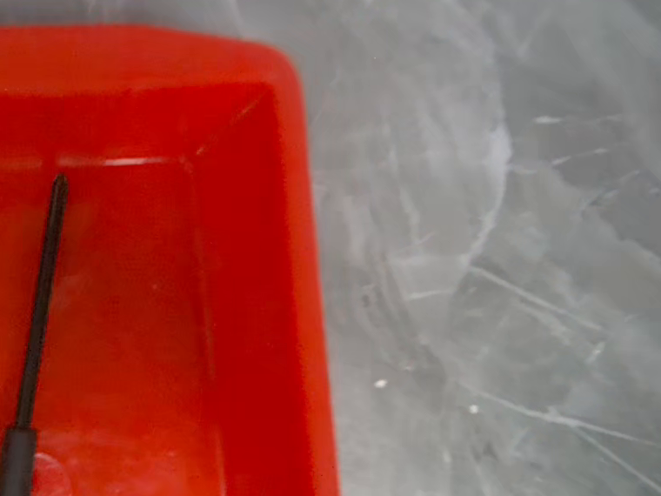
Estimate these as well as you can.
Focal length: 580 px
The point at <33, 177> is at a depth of 150mm.
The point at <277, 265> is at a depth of 134mm.
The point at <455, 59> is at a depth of 233mm.
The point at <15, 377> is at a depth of 143mm.
